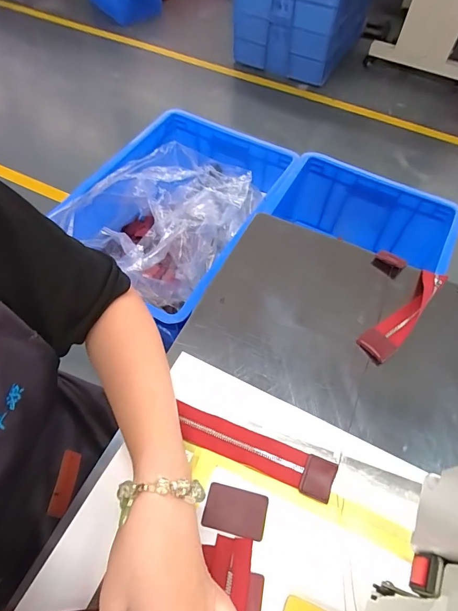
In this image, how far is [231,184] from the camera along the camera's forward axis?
0.829 m

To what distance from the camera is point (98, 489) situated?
31.9cm

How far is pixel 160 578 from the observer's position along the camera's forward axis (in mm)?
212

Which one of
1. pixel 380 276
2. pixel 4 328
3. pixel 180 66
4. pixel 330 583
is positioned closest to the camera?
pixel 4 328

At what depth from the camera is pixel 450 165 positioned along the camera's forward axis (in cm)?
207.2

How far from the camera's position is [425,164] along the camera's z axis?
209.7cm

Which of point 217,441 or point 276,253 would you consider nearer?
point 217,441

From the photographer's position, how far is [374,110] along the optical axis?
2.234 m

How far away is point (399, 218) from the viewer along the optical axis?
86.3 centimetres

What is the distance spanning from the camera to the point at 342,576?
0.933 ft

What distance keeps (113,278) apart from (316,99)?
237.6 cm

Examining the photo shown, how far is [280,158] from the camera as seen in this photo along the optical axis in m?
0.882

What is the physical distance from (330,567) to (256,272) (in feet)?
0.987

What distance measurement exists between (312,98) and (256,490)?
8.102 feet

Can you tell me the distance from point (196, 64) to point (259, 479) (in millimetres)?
2681

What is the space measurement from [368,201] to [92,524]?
0.846 meters

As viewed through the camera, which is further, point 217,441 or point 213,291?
point 213,291

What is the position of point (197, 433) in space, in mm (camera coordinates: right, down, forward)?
(-30, 120, 339)

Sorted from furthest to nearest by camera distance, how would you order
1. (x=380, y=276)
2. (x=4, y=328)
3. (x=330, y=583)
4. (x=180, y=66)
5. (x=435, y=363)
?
(x=180, y=66) > (x=380, y=276) > (x=435, y=363) > (x=330, y=583) > (x=4, y=328)

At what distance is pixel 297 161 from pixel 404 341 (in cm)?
58.1

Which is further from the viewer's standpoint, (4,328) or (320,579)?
(320,579)

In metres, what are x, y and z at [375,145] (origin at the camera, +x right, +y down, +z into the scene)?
(0.850, -0.928, 2.170)

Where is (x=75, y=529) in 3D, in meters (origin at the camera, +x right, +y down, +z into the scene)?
(-0.130, 0.190, 0.304)
